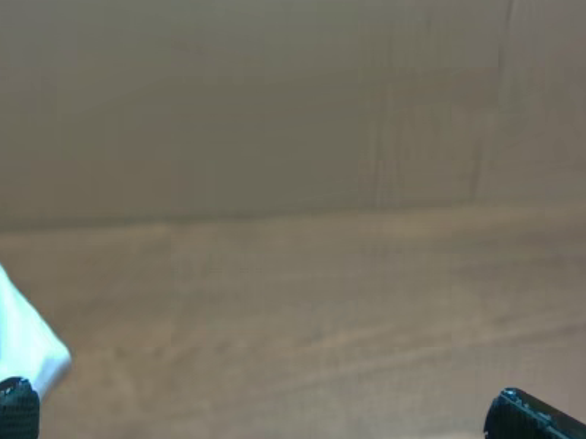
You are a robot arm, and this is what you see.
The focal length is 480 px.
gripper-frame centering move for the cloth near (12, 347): left: 20.0 centimetres, then down: 17.0 centimetres
